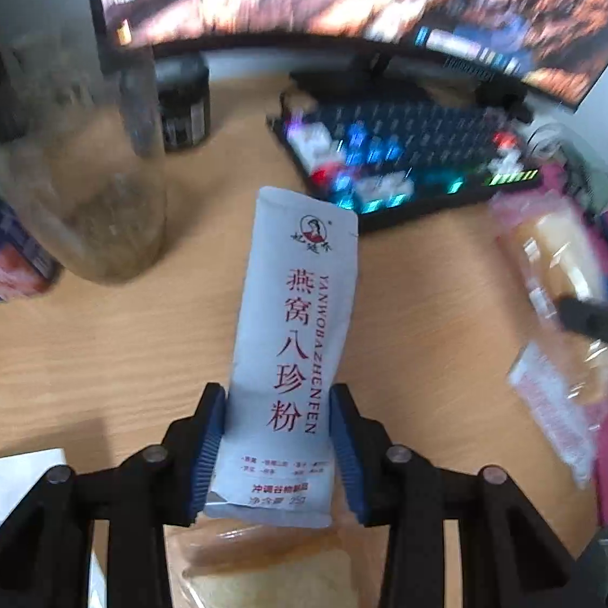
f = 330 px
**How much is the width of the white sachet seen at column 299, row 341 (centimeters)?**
Approximately 4.0 centimeters

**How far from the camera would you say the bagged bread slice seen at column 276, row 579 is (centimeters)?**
Approximately 11.5 centimeters

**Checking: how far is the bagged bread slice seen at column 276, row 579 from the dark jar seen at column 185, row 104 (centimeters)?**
Approximately 29.2 centimeters

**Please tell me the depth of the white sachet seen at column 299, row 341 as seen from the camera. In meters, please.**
Approximately 0.122 meters

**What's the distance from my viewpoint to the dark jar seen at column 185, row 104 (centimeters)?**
Approximately 20.1 centimeters

